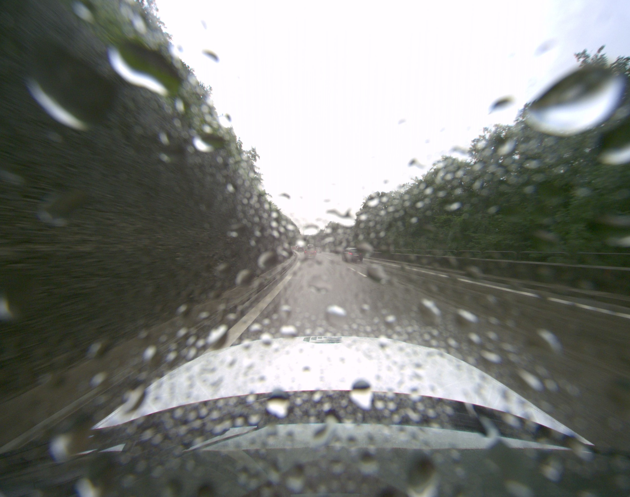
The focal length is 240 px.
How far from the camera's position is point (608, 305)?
5.80m

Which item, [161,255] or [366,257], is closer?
[161,255]

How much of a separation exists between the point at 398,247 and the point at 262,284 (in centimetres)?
3394

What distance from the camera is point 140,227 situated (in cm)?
453

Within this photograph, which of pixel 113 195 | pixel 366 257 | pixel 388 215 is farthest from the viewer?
pixel 388 215

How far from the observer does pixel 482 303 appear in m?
6.08

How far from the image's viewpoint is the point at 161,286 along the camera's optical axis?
4616 mm

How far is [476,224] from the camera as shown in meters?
23.6

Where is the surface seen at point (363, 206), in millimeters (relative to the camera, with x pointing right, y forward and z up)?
(12222, 64626, 10949)

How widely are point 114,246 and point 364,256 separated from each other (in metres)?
21.7

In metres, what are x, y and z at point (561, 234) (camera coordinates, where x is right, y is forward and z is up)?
(13.41, 13.04, 0.68)

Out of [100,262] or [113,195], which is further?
[113,195]

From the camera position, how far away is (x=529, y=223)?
18996 millimetres

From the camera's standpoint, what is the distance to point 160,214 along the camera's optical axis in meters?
5.35

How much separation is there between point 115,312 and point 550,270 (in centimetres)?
1210

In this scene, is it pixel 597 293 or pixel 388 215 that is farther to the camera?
pixel 388 215

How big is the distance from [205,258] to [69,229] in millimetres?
3674

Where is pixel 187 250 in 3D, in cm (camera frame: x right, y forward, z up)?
(-336, 602, -8)

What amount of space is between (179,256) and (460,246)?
25.2 metres

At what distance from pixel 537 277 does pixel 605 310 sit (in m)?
3.79

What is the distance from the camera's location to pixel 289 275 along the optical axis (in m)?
12.9

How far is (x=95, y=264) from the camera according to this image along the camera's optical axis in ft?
11.3

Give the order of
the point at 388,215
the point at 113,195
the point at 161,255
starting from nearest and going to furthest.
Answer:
the point at 113,195, the point at 161,255, the point at 388,215
